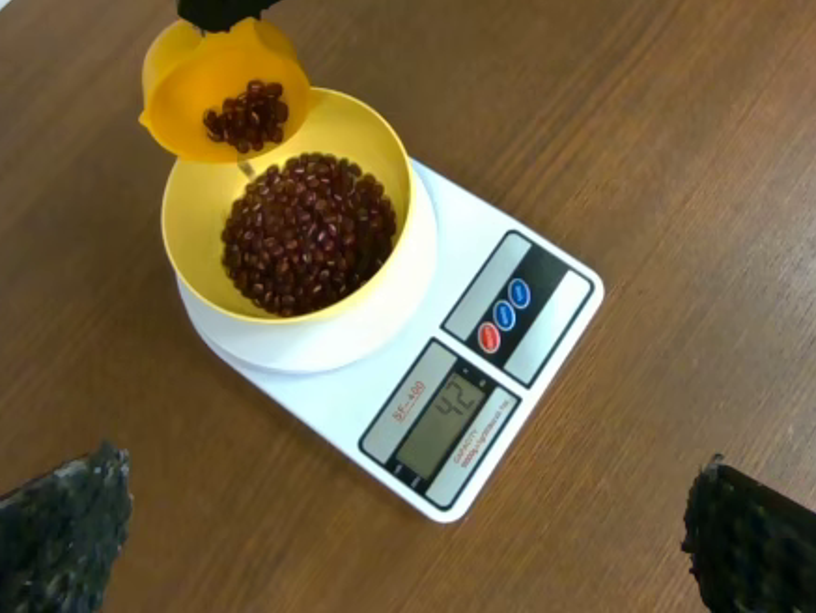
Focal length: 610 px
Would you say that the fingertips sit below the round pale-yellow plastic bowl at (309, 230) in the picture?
Yes.
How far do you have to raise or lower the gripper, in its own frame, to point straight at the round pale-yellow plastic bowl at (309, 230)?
Down 4.3 centimeters.
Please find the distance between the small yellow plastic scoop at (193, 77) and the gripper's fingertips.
18.4 centimeters.
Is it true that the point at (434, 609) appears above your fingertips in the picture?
No.
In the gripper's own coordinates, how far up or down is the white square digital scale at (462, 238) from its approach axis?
Down 5.4 centimeters.
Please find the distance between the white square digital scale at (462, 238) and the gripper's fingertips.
24.5 centimeters.
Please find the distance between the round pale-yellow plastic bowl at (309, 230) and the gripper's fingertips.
23.0 centimeters.
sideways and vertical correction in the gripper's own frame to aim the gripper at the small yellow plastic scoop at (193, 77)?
Left 8.2 centimeters, up 4.1 centimeters.
